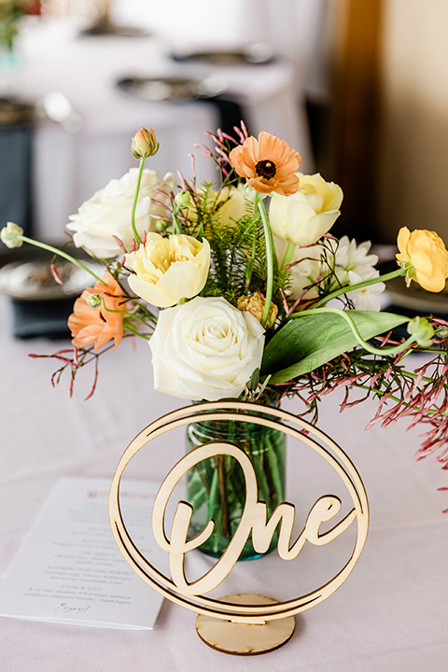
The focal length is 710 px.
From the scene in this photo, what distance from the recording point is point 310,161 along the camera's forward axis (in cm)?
283

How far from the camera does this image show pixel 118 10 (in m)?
4.16

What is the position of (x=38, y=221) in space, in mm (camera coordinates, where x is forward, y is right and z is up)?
(2139, -561, 346)

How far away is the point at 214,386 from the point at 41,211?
175 cm

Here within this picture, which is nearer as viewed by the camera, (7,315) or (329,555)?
(329,555)

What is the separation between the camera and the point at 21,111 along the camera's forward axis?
2016 mm

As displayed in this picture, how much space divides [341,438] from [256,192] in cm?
49

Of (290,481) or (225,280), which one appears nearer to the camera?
(225,280)

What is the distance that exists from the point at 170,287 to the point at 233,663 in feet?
1.08

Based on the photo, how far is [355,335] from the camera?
0.50 meters

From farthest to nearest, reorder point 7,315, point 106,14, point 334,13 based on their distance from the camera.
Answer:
point 106,14 > point 334,13 > point 7,315

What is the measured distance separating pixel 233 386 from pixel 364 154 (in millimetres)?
3187

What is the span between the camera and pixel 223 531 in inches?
26.7

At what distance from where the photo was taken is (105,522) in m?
0.76

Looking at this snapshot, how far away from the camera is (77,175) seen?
6.84 ft

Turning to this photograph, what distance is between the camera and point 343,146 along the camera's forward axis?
346cm

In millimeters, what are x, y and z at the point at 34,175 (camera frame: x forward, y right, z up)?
(2057, -553, 466)

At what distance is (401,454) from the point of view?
0.89 metres

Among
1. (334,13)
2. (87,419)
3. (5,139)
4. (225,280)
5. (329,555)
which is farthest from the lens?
(334,13)

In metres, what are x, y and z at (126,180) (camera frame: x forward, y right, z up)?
(0.61, -0.08, 0.13)

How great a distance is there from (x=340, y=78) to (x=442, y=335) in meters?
3.17

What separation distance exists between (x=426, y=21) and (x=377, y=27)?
476 millimetres

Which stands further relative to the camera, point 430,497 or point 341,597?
point 430,497
